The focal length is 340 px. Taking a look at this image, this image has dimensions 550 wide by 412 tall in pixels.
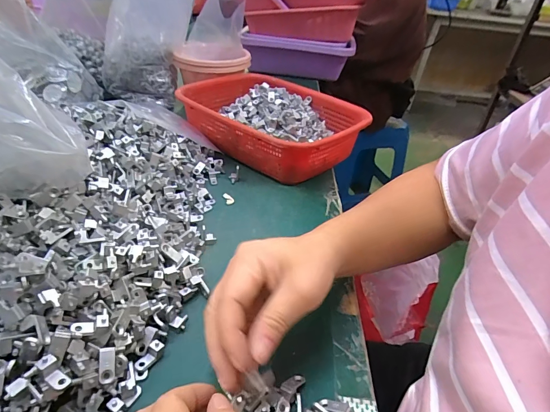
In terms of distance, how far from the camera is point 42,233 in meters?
0.274

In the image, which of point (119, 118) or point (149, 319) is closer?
point (149, 319)

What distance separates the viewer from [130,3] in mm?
582

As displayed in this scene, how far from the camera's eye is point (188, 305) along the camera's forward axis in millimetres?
306

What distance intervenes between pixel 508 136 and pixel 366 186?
139.1 cm

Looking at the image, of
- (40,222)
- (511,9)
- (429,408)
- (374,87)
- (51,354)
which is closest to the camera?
(51,354)

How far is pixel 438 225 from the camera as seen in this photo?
33.5 centimetres

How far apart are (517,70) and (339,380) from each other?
1.613 m

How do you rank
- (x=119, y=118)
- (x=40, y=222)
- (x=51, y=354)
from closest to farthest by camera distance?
(x=51, y=354) < (x=40, y=222) < (x=119, y=118)

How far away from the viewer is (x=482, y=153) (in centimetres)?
29.2

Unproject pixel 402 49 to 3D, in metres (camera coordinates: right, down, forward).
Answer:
(0.392, -0.483, 1.074)

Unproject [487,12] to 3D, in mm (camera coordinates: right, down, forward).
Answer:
(1324, -1209, 2193)

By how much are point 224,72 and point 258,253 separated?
0.491 metres

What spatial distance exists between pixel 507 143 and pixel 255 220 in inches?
10.35

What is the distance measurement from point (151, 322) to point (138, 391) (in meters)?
0.054

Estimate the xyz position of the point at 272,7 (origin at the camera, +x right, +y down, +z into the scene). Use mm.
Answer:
(-6, -442, 772)

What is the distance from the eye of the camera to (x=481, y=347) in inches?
8.47

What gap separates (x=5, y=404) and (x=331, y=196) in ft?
1.271

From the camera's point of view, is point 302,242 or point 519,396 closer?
point 519,396

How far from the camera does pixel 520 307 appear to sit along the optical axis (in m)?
0.209

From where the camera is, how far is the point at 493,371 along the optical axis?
0.206m

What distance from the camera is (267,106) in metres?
0.522
